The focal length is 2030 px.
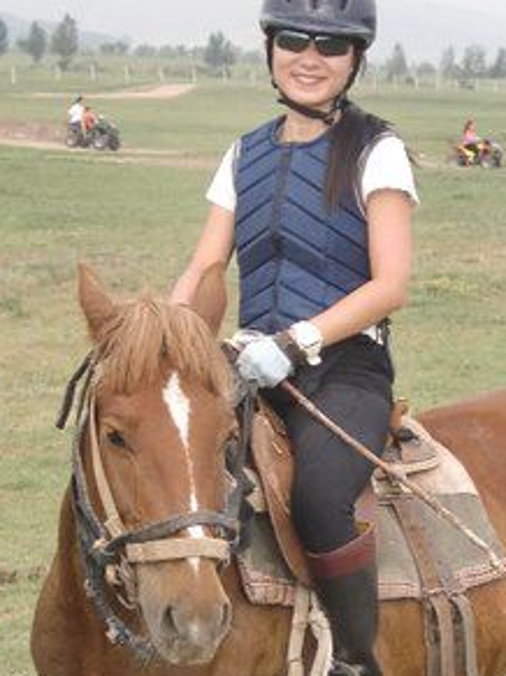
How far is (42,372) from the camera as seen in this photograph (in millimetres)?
19109

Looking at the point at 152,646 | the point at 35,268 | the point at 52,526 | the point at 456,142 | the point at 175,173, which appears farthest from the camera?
the point at 456,142

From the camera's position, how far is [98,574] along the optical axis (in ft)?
17.2

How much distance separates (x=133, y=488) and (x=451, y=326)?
1667cm

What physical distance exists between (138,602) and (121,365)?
1.93 feet

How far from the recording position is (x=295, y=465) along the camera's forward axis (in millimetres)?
5576

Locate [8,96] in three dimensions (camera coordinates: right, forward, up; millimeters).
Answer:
(-8688, 74109, 8543)

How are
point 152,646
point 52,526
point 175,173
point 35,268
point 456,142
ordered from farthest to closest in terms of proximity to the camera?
point 456,142 → point 175,173 → point 35,268 → point 52,526 → point 152,646

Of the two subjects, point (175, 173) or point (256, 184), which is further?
point (175, 173)

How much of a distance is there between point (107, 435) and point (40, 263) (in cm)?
1994

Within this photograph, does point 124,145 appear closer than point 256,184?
No

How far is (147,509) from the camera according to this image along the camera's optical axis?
500 centimetres

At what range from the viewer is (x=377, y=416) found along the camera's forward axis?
227 inches

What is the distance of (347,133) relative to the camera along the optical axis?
5.75m

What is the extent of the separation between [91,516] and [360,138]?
1359mm

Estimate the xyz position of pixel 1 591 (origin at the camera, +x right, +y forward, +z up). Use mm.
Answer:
(-1498, 12099, -1504)

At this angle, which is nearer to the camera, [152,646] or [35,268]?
[152,646]

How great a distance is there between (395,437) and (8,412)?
1166 centimetres

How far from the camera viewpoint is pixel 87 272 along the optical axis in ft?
17.0

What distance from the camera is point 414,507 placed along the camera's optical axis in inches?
237

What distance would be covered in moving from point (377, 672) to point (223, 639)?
24.2 inches

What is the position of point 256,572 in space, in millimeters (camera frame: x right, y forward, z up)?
(8, 5499, -636)

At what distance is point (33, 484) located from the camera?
49.0 ft
